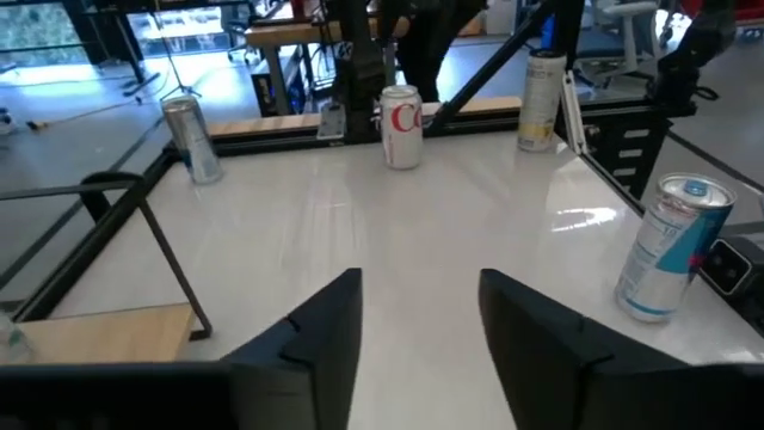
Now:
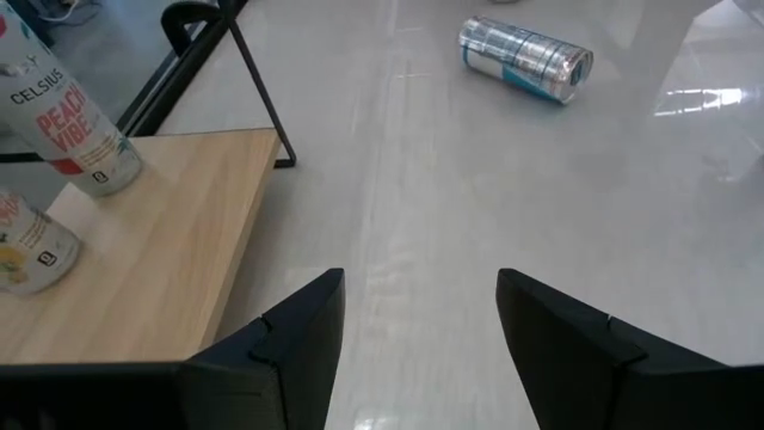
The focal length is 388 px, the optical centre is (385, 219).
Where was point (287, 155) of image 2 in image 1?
[201, 327]
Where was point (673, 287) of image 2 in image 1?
hidden
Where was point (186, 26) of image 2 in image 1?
[106, 193]
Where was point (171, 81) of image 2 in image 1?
[84, 247]
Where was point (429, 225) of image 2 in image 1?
hidden
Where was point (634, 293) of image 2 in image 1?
out of view
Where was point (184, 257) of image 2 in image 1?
out of view
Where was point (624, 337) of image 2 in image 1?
on the gripper
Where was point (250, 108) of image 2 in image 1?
[167, 272]
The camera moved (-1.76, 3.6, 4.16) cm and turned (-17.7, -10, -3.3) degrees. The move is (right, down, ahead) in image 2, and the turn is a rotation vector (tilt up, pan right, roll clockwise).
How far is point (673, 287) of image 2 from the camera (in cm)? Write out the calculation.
Same point in image 1: hidden, so can't triangulate
Depth by eye ≈ 26.6 cm
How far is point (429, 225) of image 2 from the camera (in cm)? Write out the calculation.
Same point in image 1: hidden, so can't triangulate
Depth by eye ≈ 33.1 cm
